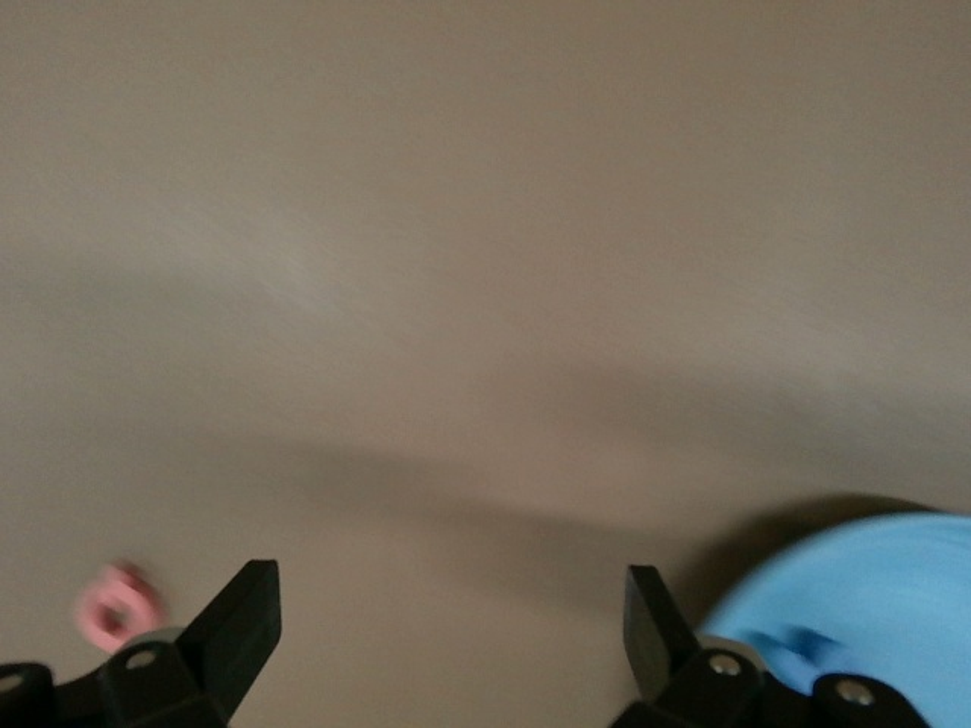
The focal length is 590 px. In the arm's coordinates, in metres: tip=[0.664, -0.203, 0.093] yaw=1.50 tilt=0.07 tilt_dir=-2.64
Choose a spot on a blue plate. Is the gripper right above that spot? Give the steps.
Blue plate: at (868, 598)
Where the gripper would land: (476, 504)
Gap right in the picture ≈ 0.169 m
Gap up in the picture ≈ -0.042 m
Picture right, in the arm's axes = (cos(yaw), sin(yaw)) = (cos(1.50), sin(1.50)) = (0.071, 0.997)
Picture up, in the arm's axes = (-sin(yaw), cos(yaw)) = (-0.997, 0.071)
Move = gap right · picture right + gap up · picture up = 0.169 · (0.071, 0.997) + (-0.042) · (-0.997, 0.071) = (0.054, 0.166) m
Goal = tip + move = (0.664, -0.203) + (0.054, 0.166) = (0.718, -0.037) m
Length of the move = √(0.054² + 0.166²) = 0.175 m
Lined up (within 0.02 m)? 0.175 ≥ 0.02, so no
